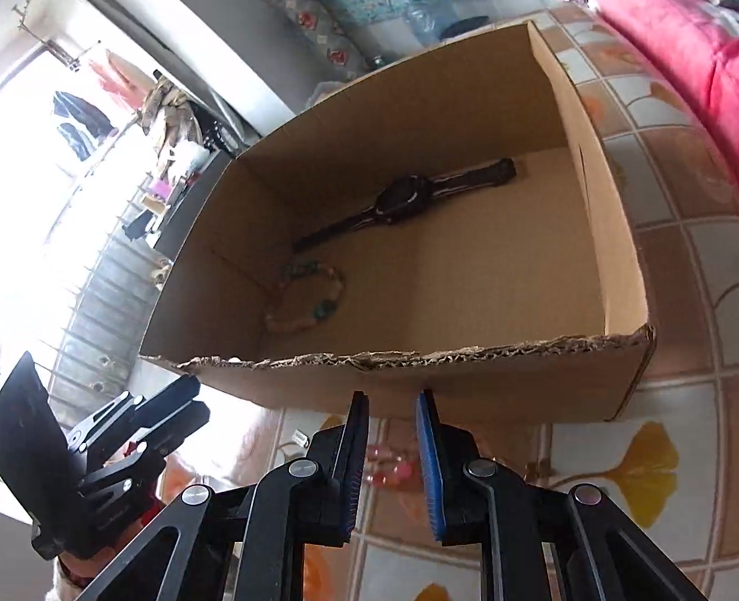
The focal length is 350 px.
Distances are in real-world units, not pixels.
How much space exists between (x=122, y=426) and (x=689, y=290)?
0.354 m

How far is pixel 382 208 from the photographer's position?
27.6 centimetres

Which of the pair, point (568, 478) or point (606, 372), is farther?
point (568, 478)

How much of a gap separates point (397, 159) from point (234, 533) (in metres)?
0.286

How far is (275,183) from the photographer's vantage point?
12.64 inches

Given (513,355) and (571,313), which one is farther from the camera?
(571,313)

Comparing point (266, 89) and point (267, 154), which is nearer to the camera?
point (267, 154)

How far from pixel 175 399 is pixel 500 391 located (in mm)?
192

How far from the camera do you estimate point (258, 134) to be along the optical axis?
1744 mm

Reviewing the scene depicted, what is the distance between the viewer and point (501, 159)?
23.5 cm

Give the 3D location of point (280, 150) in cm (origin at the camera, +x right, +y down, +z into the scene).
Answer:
(-8.3, -13.9, 29.1)

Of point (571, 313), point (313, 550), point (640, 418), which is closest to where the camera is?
point (640, 418)

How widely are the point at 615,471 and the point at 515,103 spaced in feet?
0.803

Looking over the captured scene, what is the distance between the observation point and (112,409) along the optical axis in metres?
0.185

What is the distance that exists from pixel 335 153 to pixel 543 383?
263mm

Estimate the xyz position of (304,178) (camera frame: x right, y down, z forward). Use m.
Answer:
(-0.063, -0.118, 0.316)

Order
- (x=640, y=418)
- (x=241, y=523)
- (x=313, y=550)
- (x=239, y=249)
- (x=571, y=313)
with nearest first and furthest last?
(x=241, y=523) → (x=640, y=418) → (x=571, y=313) → (x=313, y=550) → (x=239, y=249)

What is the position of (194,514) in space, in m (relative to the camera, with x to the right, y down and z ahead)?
(-0.040, 0.046, 0.058)

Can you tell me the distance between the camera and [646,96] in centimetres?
19.3

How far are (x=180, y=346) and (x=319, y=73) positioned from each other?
2.012 meters

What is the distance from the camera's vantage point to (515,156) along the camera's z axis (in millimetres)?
241

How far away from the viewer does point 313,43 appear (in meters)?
1.519

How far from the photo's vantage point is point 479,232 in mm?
224
